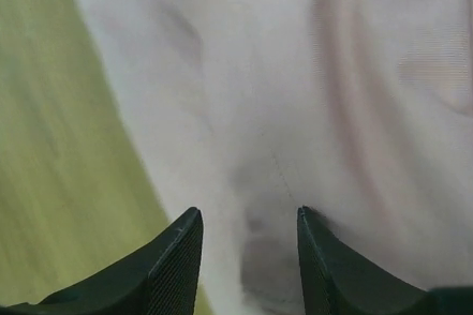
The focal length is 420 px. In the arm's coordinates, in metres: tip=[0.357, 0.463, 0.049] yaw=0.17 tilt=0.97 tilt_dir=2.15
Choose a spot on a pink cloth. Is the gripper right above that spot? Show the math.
Pink cloth: pixel (380, 64)
Where the gripper would land: (277, 209)
Gap right in the picture ≈ 0.043 m
Gap up in the picture ≈ 0.053 m
Picture right, in the arm's axes = (cos(yaw), sin(yaw)) = (cos(0.17), sin(0.17)) = (0.986, 0.169)
Picture up, in the arm's axes = (-sin(yaw), cos(yaw)) = (-0.169, 0.986)
Move = gap right · picture right + gap up · picture up = 0.043 · (0.986, 0.169) + 0.053 · (-0.169, 0.986) = (0.033, 0.060) m
Goal = tip + move = (0.357, 0.463) + (0.033, 0.060) = (0.390, 0.523) m
Distance to move = √(0.033² + 0.060²) = 0.068 m
Lined up (within 0.02 m)? 0.068 ≥ 0.02, so no
